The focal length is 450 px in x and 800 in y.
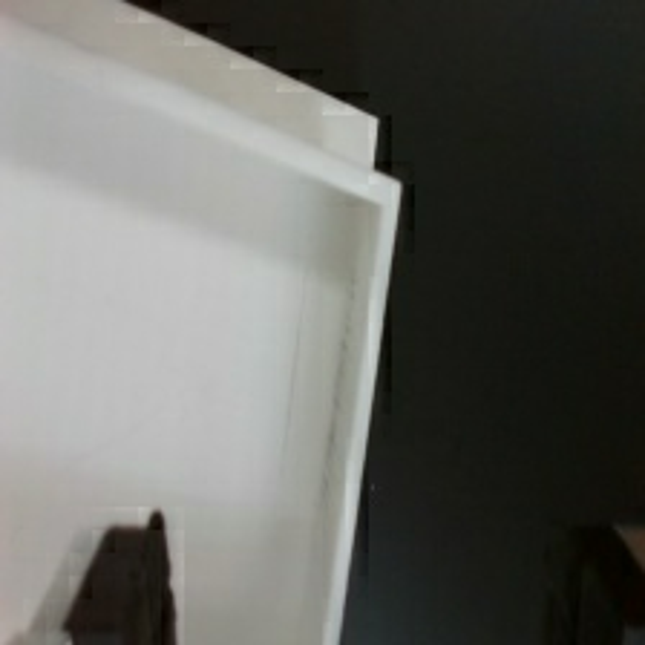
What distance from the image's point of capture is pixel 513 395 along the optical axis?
0.867ft

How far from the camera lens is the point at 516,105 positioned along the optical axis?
0.813 ft

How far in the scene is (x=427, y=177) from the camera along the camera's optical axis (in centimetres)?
24.2

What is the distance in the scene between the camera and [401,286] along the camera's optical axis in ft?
0.804

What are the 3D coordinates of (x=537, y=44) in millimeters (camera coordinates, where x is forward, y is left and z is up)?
(246, -113, 83)

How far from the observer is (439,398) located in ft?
0.838

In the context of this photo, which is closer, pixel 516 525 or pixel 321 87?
pixel 321 87

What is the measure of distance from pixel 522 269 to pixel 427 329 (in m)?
0.059

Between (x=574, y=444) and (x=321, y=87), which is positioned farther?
(x=574, y=444)

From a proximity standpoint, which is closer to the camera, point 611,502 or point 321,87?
point 321,87

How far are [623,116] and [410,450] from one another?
16.2cm

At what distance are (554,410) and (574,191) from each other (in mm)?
72

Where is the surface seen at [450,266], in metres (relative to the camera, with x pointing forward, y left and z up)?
(0.249, -0.068, 0.016)

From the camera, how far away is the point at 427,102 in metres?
0.238

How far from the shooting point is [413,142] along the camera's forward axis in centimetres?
23.9

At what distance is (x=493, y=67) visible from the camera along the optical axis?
0.243 metres

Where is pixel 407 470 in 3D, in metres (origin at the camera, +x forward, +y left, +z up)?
(0.256, -0.045, -0.049)

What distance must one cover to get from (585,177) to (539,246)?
3.5 cm

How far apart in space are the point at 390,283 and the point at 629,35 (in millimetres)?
158

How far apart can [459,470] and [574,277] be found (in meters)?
0.092

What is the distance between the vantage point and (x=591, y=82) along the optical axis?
0.254 meters
